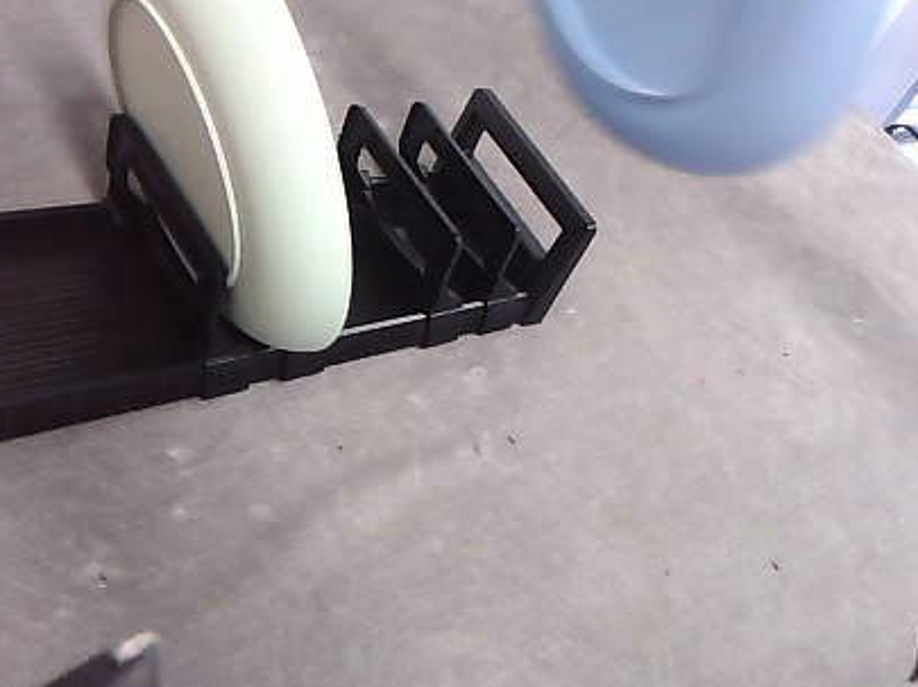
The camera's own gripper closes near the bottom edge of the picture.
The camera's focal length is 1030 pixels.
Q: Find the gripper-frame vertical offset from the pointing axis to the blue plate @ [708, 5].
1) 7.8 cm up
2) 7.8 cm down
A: 1)
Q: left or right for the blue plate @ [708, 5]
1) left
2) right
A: 2)
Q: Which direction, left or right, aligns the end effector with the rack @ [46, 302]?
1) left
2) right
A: 1)
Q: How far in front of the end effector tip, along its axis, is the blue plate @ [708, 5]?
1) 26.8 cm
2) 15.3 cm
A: 1)
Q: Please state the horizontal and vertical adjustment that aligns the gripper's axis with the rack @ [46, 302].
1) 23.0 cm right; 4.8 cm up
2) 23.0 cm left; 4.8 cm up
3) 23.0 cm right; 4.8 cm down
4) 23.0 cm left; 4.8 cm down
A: 4)
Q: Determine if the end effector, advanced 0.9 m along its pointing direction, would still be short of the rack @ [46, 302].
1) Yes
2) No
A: 2)
